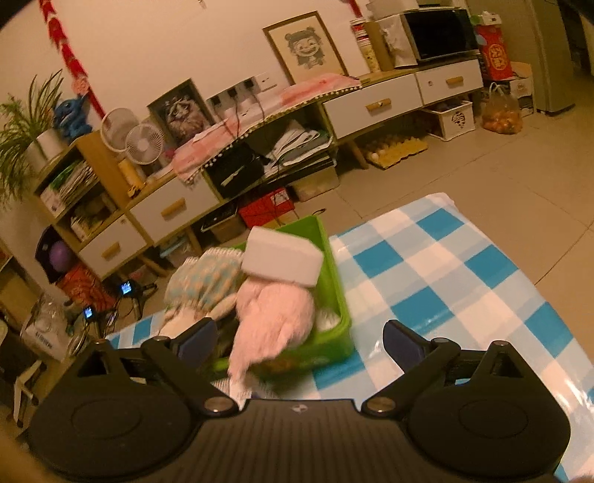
depth margin the spot at pixel (x=225, y=80) over the spot at pixel (x=385, y=298):
29.2 inches
the spot at pixel (x=249, y=196) depth:
46.0 inches
3D dist the spot at pixel (x=475, y=122) to the spot at pixel (x=453, y=92):
10.0 inches
distance from camera to the spot at pixel (x=475, y=122):
45.2 inches
the spot at pixel (x=453, y=92) depth:
40.0 inches
line length the spot at pixel (x=385, y=298) to the spot at pixel (x=466, y=222):
6.7 inches
the spot at pixel (x=164, y=163) or the spot at pixel (x=466, y=222) farther away:
the spot at pixel (x=164, y=163)
